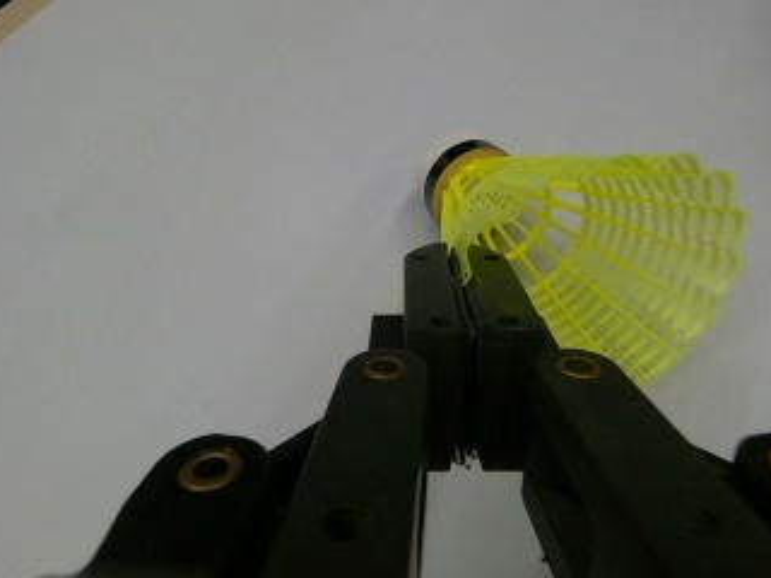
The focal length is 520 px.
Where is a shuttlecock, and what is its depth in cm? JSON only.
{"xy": [605, 246], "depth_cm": 13.1}
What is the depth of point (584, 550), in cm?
6.4
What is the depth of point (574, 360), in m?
0.08
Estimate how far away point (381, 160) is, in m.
0.17
